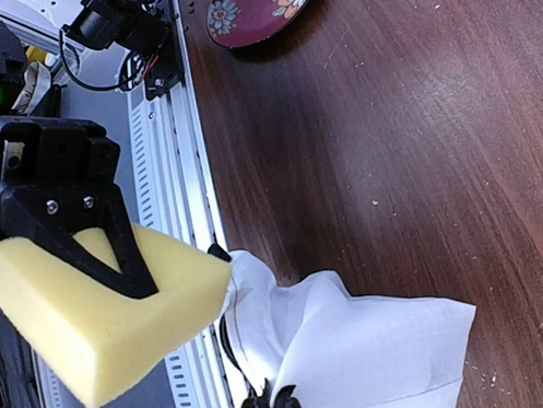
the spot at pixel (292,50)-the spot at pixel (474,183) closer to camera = The spot at pixel (474,183).
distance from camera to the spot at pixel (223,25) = 42.6 cm.
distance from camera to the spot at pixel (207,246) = 39.0 cm.
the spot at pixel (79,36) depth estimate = 39.8 cm.
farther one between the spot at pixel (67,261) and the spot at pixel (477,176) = The spot at pixel (477,176).
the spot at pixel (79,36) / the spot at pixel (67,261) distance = 39.5 cm.
